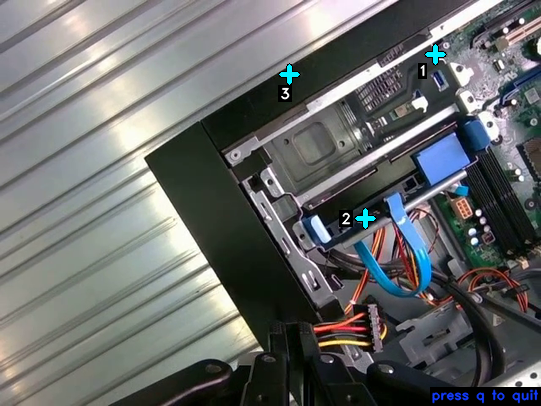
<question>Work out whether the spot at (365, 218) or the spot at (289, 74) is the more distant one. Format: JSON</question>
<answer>{"estimate": "spot at (365, 218)"}</answer>
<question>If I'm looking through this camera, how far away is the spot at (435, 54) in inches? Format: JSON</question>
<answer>{"estimate_in": 7.3}</answer>
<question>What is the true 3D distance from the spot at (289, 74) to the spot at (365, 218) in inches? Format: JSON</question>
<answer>{"estimate_in": 3.7}</answer>
